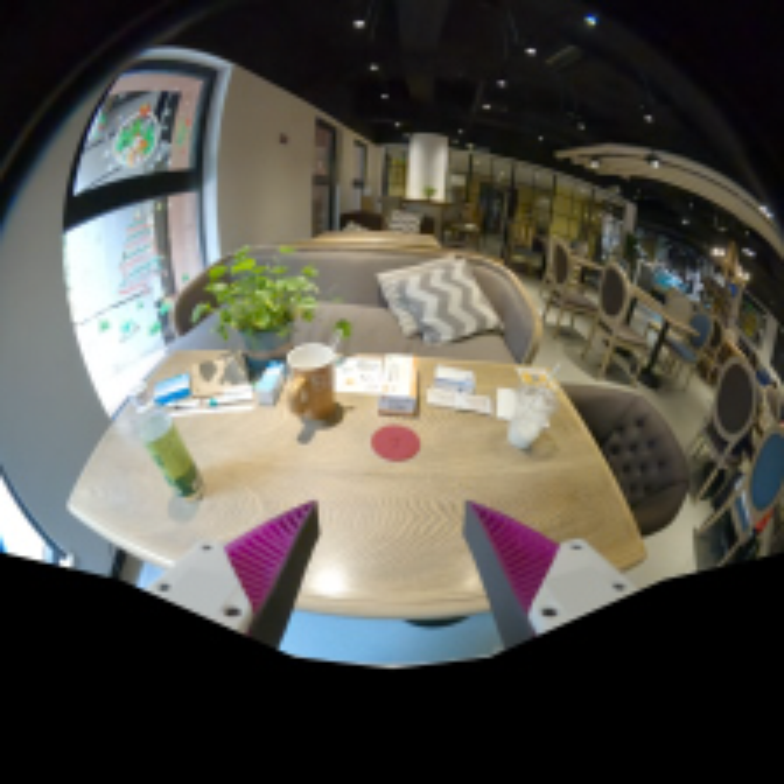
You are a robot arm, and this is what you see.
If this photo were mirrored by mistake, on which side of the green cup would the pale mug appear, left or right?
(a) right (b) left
(b) left
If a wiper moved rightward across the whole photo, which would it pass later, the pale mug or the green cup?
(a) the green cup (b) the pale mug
(b) the pale mug
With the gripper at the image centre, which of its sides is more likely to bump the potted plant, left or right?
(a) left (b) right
(a) left
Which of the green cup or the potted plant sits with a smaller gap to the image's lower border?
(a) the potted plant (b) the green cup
(b) the green cup
